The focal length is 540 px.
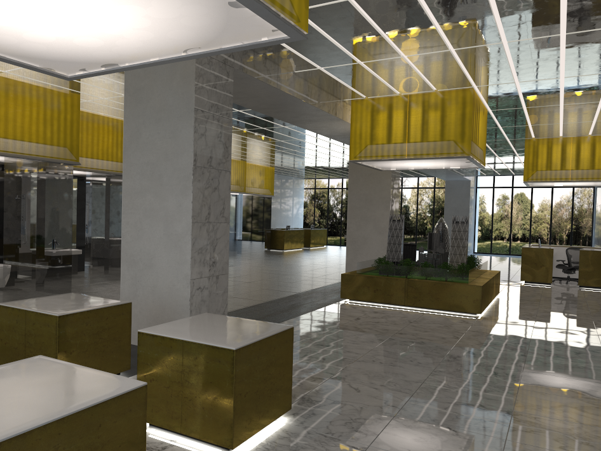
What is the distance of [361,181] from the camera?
22.5 m

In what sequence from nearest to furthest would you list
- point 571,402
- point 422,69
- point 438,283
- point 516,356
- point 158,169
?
point 571,402, point 158,169, point 516,356, point 422,69, point 438,283

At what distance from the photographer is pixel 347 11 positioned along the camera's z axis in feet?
30.9

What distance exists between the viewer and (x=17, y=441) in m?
2.99

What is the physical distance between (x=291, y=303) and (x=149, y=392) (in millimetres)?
10132

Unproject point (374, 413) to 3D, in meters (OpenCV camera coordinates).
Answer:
(0.91, 2.43, 7.46)

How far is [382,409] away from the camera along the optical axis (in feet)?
25.1

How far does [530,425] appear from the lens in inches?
301

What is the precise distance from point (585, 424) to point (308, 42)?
7551mm

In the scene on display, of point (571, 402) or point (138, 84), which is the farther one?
point (138, 84)

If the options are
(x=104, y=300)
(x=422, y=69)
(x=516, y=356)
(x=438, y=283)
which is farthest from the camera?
(x=438, y=283)

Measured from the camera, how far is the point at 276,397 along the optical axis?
6555 mm

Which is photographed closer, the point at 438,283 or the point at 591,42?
the point at 591,42

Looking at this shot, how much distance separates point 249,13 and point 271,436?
14.8 feet

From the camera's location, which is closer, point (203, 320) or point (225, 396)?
point (225, 396)

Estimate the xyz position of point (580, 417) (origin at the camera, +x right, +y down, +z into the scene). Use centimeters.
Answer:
(349, 250, 815)

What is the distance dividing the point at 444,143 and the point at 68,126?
10.2m

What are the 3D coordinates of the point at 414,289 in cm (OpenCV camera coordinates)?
(301, 179, 1625)

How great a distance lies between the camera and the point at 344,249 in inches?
1767

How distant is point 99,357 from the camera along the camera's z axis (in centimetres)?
729

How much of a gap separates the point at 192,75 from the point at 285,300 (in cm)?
879

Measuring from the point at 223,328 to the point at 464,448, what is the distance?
115 inches

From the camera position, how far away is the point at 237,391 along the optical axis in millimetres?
5636
